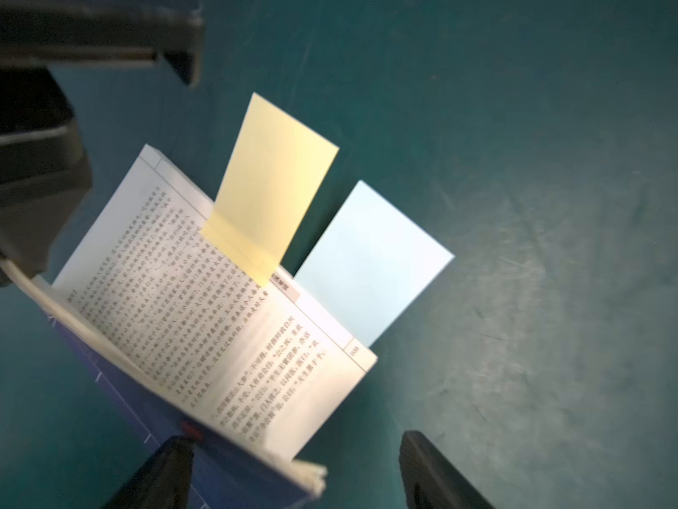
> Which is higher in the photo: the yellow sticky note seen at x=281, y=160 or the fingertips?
The yellow sticky note seen at x=281, y=160 is higher in the photo.
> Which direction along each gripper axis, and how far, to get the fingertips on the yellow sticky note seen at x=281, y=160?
You'd move 1.0 centimetres left, 6.5 centimetres up and 10.7 centimetres forward.
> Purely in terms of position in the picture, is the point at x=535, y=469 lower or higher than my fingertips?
The point at x=535, y=469 is lower in the picture.
